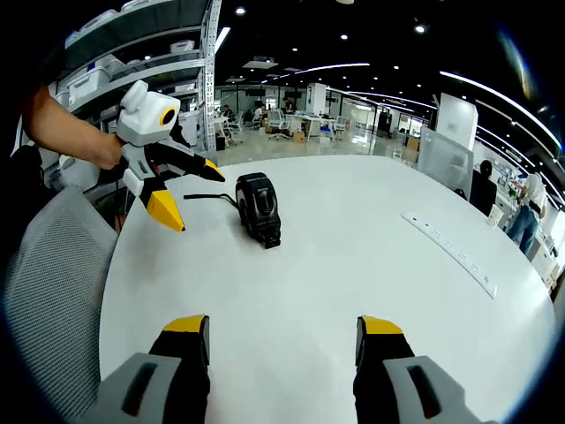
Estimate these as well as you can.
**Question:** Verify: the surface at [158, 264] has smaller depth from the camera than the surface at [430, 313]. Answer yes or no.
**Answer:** no

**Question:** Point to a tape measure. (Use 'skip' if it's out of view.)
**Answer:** [259, 208]

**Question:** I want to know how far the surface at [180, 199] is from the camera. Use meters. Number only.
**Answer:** 0.348

